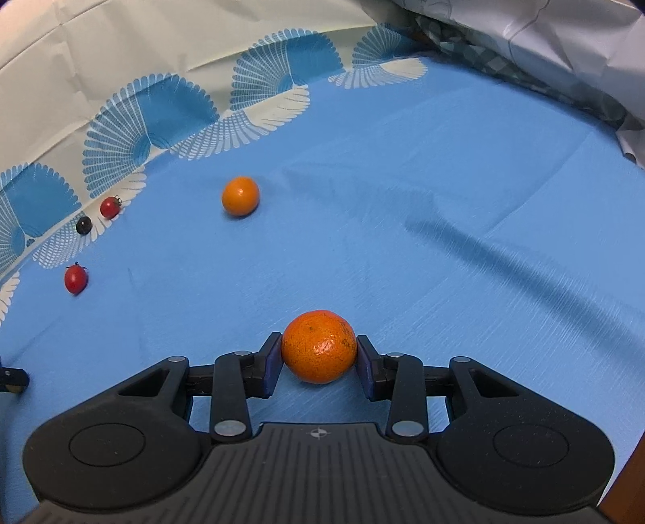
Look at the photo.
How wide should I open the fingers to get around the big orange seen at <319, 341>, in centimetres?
about 3.3 cm
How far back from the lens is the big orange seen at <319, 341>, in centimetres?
about 12.4 cm
